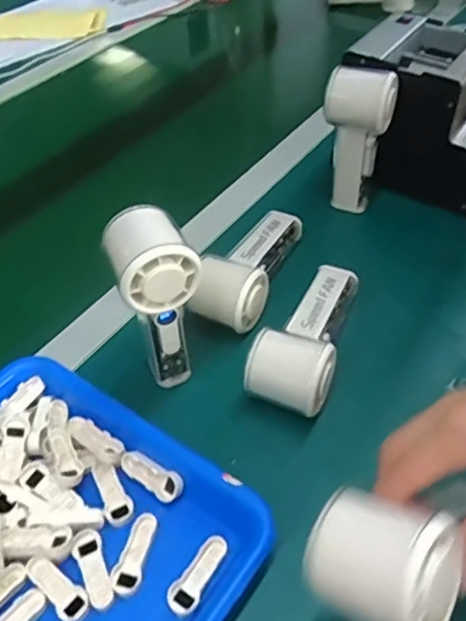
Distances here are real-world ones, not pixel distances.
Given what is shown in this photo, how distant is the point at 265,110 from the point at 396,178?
993 millimetres

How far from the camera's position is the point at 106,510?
0.427 metres

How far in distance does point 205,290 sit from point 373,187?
0.261 meters

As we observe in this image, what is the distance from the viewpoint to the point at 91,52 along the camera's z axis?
1.010 metres

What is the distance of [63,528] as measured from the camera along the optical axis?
41.0 centimetres

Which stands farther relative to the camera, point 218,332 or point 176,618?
point 218,332

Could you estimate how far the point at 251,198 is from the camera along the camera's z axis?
0.672 metres

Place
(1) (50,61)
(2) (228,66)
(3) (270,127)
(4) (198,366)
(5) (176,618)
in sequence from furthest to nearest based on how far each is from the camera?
(3) (270,127)
(2) (228,66)
(1) (50,61)
(4) (198,366)
(5) (176,618)

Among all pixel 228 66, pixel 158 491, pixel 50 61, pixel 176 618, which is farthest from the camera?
pixel 228 66

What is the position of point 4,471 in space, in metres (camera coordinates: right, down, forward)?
(-0.158, 0.111, 0.430)

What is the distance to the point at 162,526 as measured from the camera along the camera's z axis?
0.422 meters

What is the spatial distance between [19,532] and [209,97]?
1323 mm

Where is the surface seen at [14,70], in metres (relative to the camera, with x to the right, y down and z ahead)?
(-0.343, -0.378, 0.941)

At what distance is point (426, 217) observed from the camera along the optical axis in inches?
25.34

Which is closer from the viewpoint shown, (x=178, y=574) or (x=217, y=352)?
(x=178, y=574)

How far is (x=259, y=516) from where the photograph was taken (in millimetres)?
402

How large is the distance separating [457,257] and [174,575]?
1.323ft

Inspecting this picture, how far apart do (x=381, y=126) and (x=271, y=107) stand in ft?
3.539

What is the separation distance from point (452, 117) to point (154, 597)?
48.4 centimetres

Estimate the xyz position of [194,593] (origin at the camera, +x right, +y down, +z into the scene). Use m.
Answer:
(-0.024, 0.177, 0.392)

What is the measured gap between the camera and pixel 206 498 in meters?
0.422

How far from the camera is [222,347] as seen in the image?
52.9cm

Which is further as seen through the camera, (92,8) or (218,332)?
(92,8)
